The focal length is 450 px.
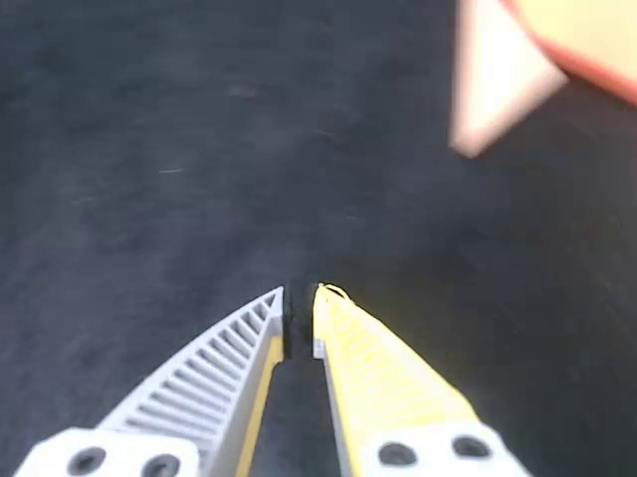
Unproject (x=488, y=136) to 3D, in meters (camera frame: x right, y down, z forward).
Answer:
(0.054, -0.029, 0.137)

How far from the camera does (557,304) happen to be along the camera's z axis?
0.138 metres

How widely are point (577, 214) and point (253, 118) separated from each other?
0.337 feet

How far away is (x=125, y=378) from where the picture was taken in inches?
5.59

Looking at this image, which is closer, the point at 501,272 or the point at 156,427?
the point at 156,427

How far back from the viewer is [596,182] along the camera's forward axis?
137 millimetres

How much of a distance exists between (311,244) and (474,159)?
5.6 cm

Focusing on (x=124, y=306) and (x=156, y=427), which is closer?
(x=156, y=427)

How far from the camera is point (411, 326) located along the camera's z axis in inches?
5.47

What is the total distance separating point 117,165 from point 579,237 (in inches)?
5.63

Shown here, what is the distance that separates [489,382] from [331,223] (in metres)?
0.068

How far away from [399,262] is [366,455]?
0.075m

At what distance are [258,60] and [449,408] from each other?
110 mm

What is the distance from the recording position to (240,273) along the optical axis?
14.0 centimetres

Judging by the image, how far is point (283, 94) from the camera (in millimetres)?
139

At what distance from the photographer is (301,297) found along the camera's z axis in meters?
0.139

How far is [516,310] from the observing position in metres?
0.138

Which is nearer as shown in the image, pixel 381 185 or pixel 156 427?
pixel 156 427

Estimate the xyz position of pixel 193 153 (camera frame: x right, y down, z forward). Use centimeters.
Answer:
(-3.5, -2.5, 14.1)

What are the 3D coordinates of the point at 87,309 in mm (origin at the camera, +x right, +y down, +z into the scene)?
(-69, 24, 142)

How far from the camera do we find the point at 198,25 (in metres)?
0.140
